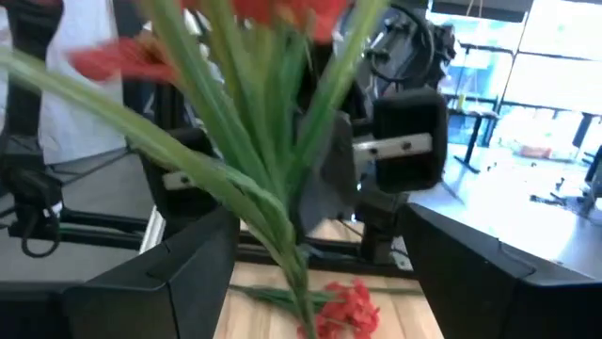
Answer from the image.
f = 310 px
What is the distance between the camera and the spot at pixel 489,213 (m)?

About 2.817 m.

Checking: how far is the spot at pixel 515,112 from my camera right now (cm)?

Estimated at 387.1 cm.

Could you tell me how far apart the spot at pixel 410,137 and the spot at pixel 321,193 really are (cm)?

Just about 6.9 cm.

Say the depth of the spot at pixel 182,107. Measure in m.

The spot at pixel 182,107 sits about 0.459 m away.

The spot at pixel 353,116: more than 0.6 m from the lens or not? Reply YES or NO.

NO.

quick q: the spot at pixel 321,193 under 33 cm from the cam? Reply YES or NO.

YES.

